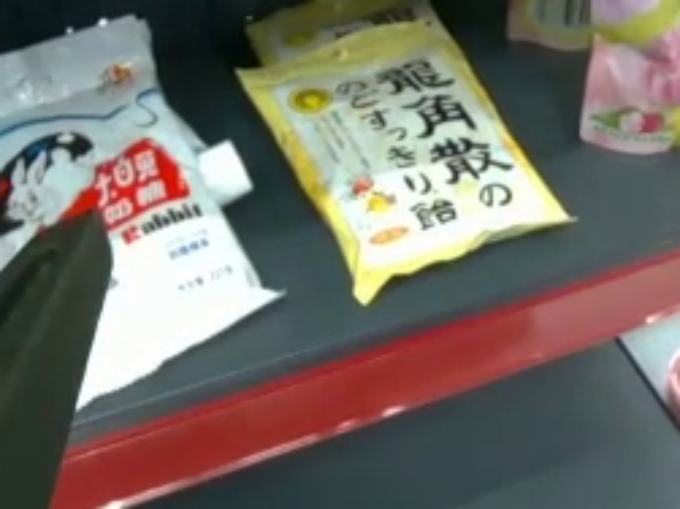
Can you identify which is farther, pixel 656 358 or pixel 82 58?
pixel 656 358

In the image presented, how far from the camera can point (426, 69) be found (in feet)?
1.823

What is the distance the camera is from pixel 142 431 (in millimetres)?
429

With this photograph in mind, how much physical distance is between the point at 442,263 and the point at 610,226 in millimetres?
103

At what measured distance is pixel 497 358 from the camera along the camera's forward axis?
1.586 feet

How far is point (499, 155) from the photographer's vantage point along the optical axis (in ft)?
1.682

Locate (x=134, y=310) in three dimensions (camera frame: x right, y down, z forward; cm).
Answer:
(-10.0, 2.8, 44.2)

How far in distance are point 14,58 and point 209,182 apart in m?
0.130

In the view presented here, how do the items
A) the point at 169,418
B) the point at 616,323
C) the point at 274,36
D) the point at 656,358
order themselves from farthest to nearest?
the point at 656,358, the point at 274,36, the point at 616,323, the point at 169,418

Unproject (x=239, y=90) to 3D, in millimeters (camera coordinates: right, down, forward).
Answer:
(-64, -104, 583)

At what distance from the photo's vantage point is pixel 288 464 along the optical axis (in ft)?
2.728

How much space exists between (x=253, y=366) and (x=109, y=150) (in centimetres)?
14.3

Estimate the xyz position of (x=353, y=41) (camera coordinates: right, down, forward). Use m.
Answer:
(0.010, -0.136, 0.582)

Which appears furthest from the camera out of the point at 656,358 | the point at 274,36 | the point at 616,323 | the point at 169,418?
the point at 656,358

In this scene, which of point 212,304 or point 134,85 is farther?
point 134,85

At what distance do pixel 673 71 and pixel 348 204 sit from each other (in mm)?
201

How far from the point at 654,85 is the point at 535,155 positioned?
3.15 inches

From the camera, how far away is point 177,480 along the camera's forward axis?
0.448 meters

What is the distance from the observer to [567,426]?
84.2cm

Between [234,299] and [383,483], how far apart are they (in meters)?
0.416

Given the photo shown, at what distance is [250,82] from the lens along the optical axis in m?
0.555

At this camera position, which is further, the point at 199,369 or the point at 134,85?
the point at 134,85

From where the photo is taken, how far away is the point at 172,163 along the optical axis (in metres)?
0.481
